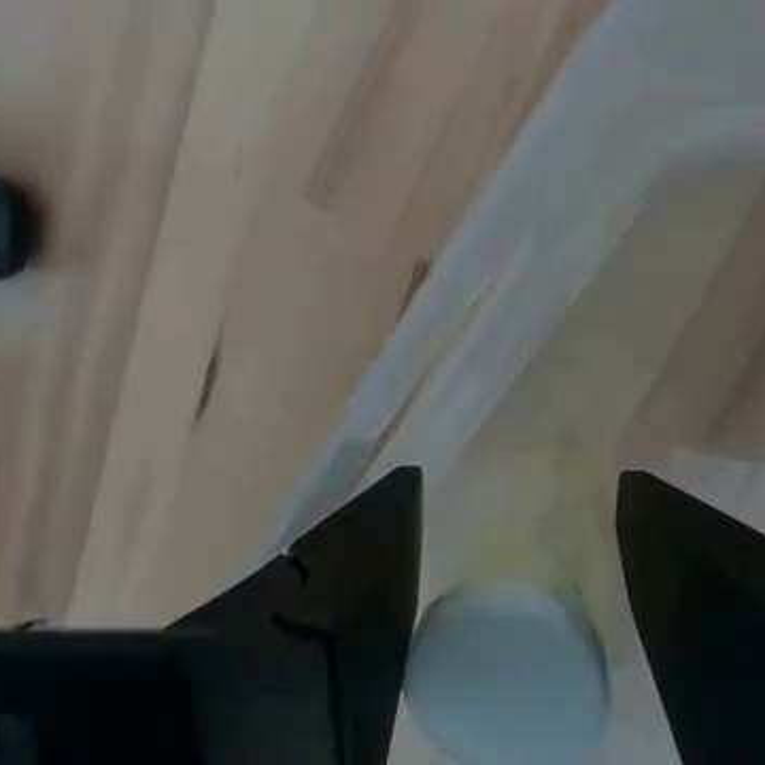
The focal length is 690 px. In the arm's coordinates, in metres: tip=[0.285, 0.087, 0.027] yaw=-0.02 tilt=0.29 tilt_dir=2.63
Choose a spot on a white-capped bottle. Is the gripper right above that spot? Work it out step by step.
White-capped bottle: pixel (506, 664)
Where the gripper would land: (532, 509)
Error right in the picture ≈ 0.001 m
Error up in the picture ≈ -0.010 m
Picture right, in the arm's axes = (cos(yaw), sin(yaw)) = (cos(-0.02), sin(-0.02)) = (1.000, -0.020)
Picture up, in the arm's axes = (-sin(yaw), cos(yaw)) = (0.020, 1.000)
Move = error right × picture right + error up × picture up = 0.001 × (1.000, -0.020) + (-0.010) × (0.020, 1.000) = (0.001, -0.010) m
Goal = tip + move = (0.285, 0.087) + (0.001, -0.010) = (0.286, 0.077) m
Length of the move = √(0.001² + (-0.010)²) = 0.010 m
Lined up (within 0.02 m)? 0.010 < 0.02, so yes
